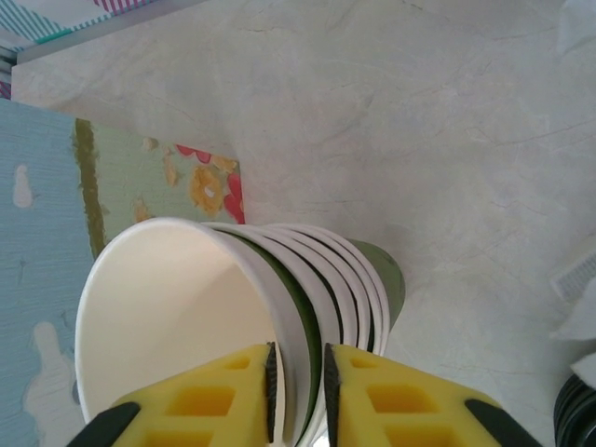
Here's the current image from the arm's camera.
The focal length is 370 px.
deeper of pixel <408, 315> and pixel <101, 61> ... pixel <101, 61>
depth reading for pixel <203, 265> (metres) ... 0.140
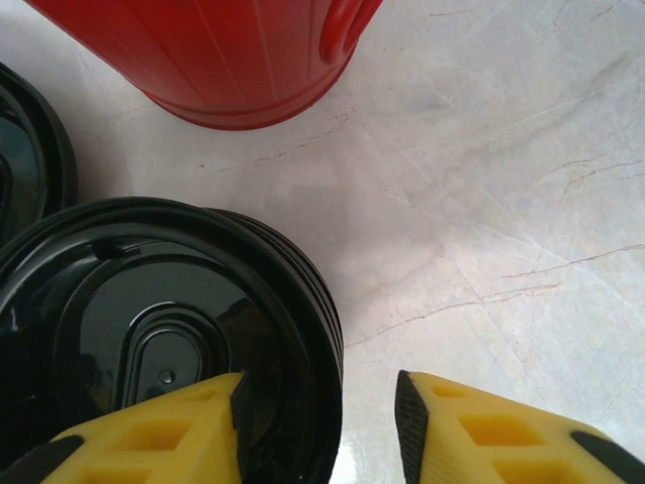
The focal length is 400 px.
deeper of pixel <213, 134> and pixel <326, 341> ... pixel <213, 134>
depth reading for pixel <114, 171> (metres) ... 0.141
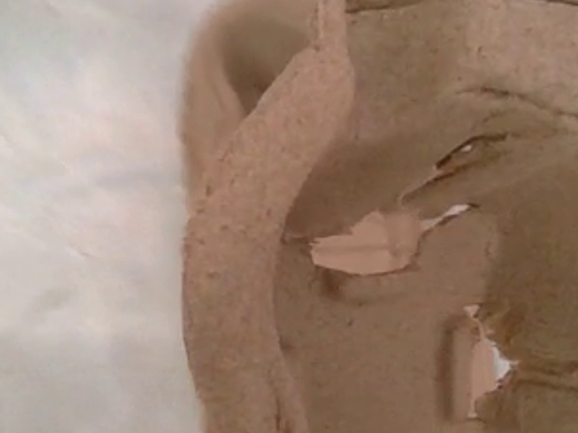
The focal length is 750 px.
deeper of pixel <427, 62> and pixel <280, 23> ... pixel <280, 23>
depth reading for pixel <418, 96> (metres) ... 0.084
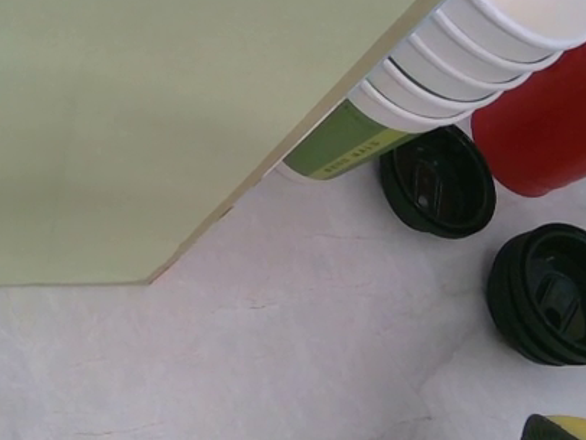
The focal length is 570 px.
deeper of pixel <440, 248> and pixel <280, 270> ... pixel <440, 248>
depth reading for pixel <384, 211> (metres) ... 0.377
